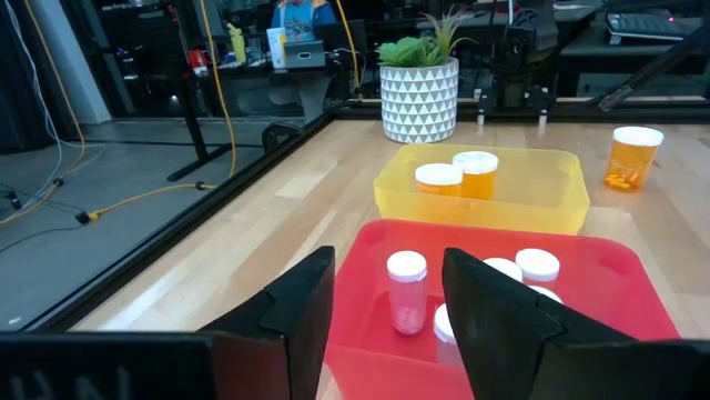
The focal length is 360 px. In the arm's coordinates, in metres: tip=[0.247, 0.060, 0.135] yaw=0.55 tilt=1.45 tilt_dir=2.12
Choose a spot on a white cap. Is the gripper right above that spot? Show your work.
White cap: at (405, 261)
Going straight down, the gripper lands: below the picture
Gap right in the picture ≈ 0.017 m
Gap up in the picture ≈ 0.113 m
Picture right, in the arm's axes = (cos(yaw), sin(yaw)) = (cos(0.55), sin(0.55)) = (0.853, 0.523)
Picture up, in the arm's axes = (-sin(yaw), cos(yaw)) = (-0.523, 0.853)
Move = gap right · picture right + gap up · picture up = 0.017 · (0.853, 0.523) + 0.113 · (-0.523, 0.853) = (-0.045, 0.105) m
New position = tip + move = (0.247, 0.060) + (-0.045, 0.105) = (0.202, 0.165) m
Length of the move = √((-0.045)² + 0.105²) = 0.114 m
Lined up (within 0.02 m)? 0.114 ≥ 0.02, so no
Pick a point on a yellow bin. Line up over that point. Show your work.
Yellow bin: at (548, 187)
Going straight down, the gripper lands: below the picture
Gap right in the picture ≈ 0.191 m
Gap up in the picture ≈ 0.267 m
Picture right, in the arm's axes = (cos(yaw), sin(yaw)) = (cos(0.55), sin(0.55)) = (0.853, 0.523)
Picture up, in the arm's axes = (-sin(yaw), cos(yaw)) = (-0.523, 0.853)
Move = gap right · picture right + gap up · picture up = 0.191 · (0.853, 0.523) + 0.267 · (-0.523, 0.853) = (0.023, 0.328) m
New position = tip + move = (0.247, 0.060) + (0.023, 0.328) = (0.270, 0.388) m
Length of the move = √(0.023² + 0.328²) = 0.329 m
Lined up to begin with (within 0.02 m)? 0.329 ≥ 0.02, so no
